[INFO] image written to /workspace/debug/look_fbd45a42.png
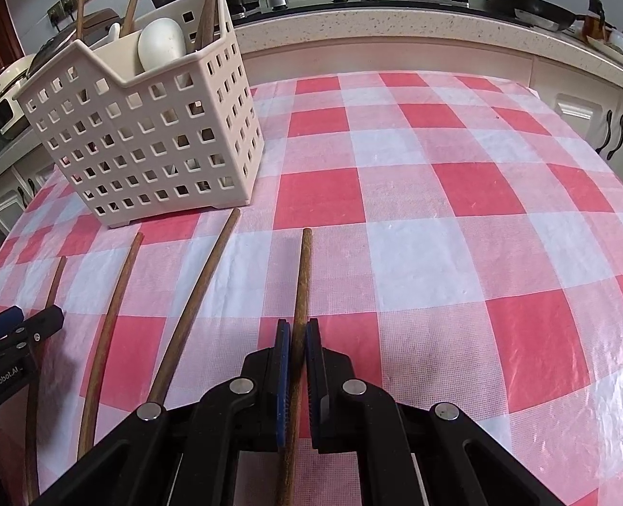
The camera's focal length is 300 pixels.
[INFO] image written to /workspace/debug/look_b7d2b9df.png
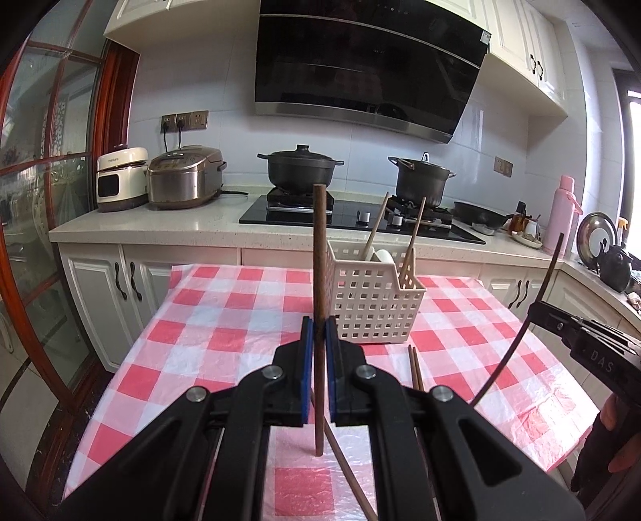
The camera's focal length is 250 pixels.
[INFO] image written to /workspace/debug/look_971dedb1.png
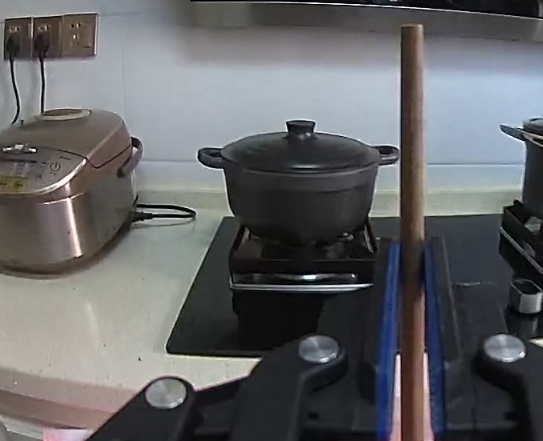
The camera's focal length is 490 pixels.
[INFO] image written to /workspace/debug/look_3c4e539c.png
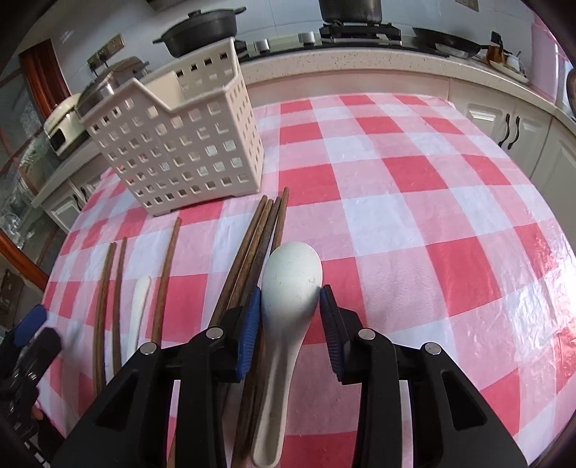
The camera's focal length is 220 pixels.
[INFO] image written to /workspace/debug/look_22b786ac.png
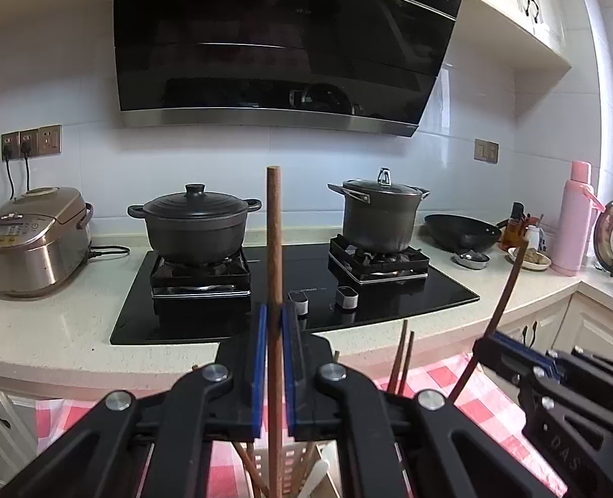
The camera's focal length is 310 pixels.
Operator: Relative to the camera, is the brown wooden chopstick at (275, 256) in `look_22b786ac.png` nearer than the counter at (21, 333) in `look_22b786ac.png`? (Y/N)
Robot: Y.
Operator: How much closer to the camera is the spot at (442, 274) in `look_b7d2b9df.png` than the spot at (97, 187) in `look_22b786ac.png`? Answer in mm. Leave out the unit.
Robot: 139
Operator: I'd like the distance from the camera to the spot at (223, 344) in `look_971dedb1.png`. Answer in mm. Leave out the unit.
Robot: 576
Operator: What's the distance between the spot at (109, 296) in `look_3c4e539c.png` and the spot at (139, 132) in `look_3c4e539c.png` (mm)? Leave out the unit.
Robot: 169
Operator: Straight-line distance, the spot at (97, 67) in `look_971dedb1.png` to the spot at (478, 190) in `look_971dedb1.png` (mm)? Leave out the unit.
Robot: 877
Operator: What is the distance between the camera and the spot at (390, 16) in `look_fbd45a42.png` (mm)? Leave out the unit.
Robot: 280
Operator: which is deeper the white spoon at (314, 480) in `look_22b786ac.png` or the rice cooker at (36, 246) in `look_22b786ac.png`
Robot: rice cooker
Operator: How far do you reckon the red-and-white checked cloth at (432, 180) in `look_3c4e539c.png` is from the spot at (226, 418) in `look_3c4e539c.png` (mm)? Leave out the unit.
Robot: 262
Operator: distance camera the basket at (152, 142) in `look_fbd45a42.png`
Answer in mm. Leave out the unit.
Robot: 151
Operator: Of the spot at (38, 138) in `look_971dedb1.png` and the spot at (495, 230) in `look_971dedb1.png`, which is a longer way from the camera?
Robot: spot at (495, 230) in `look_971dedb1.png`
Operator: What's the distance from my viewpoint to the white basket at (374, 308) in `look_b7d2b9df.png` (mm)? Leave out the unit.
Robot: 352
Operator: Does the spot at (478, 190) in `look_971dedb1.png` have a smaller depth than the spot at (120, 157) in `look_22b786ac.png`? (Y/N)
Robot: N.
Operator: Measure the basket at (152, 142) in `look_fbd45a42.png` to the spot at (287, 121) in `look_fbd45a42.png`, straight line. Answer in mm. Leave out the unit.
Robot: 157
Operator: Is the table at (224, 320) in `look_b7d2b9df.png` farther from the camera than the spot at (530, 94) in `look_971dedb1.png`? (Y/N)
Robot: N.
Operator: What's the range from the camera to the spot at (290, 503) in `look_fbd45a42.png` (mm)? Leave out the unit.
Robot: 85
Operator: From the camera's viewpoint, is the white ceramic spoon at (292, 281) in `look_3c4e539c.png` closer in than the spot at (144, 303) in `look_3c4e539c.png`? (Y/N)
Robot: Y.
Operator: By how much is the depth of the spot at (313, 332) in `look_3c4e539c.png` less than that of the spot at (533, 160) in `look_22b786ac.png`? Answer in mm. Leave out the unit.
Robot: 1052
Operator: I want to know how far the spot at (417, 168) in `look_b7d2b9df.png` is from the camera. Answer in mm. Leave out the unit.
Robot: 780
